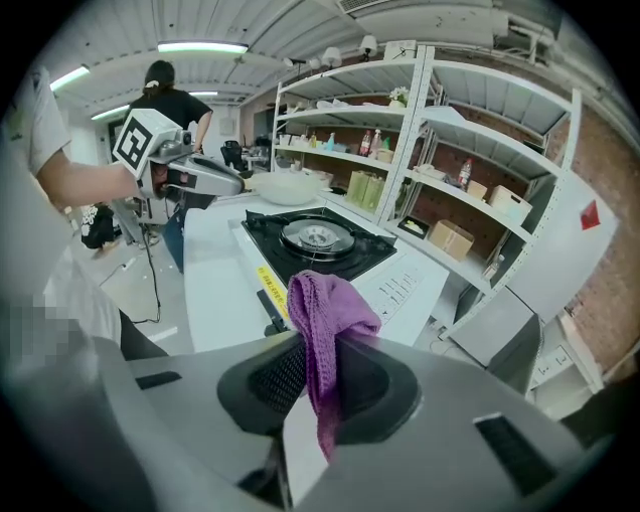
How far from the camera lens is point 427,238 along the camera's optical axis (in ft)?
3.31

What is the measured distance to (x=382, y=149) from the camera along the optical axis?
97.3 cm

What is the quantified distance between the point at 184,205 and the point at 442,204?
1.83 metres

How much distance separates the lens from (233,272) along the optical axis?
28.1cm

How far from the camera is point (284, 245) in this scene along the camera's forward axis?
0.741 feet

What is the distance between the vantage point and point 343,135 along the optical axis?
173.7 centimetres

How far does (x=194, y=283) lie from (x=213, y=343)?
13.3cm

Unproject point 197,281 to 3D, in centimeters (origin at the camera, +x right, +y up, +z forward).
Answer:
(-23.4, -4.8, 24.5)

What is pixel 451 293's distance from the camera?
125.1 cm

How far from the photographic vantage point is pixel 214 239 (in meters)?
0.35

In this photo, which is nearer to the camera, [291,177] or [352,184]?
[291,177]

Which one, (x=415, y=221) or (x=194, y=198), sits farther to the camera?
(x=415, y=221)

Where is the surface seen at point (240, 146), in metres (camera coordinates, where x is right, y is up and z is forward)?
(-1.790, 2.458, 2.758)

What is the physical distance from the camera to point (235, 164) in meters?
2.91

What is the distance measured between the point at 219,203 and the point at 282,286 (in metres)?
0.57

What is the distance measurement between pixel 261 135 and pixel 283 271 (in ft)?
11.94

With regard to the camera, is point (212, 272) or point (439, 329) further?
point (439, 329)
